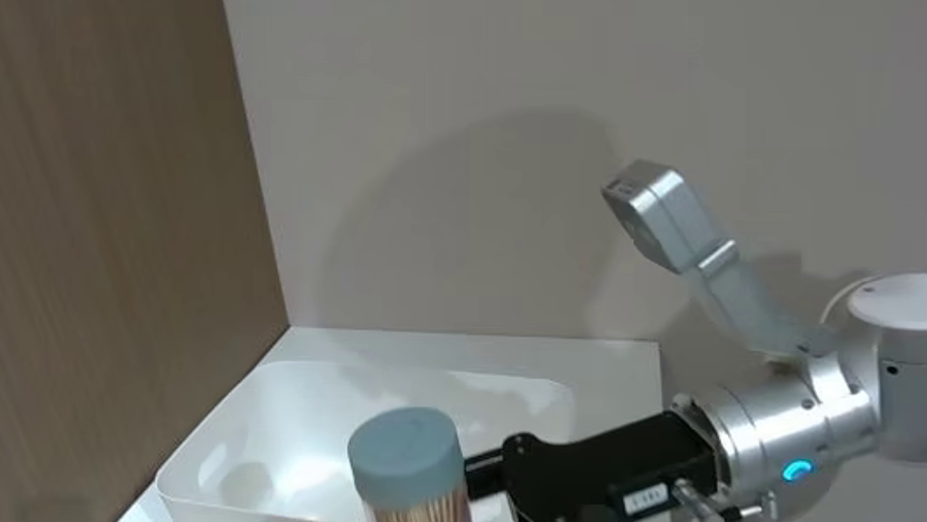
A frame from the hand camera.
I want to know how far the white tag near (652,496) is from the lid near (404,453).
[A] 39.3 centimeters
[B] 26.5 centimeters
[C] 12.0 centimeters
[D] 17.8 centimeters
C
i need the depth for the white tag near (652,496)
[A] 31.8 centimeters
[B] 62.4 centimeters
A
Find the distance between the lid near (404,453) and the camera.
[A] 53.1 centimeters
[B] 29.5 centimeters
B
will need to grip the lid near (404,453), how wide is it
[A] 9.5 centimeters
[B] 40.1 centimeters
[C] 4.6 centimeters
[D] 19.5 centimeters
C
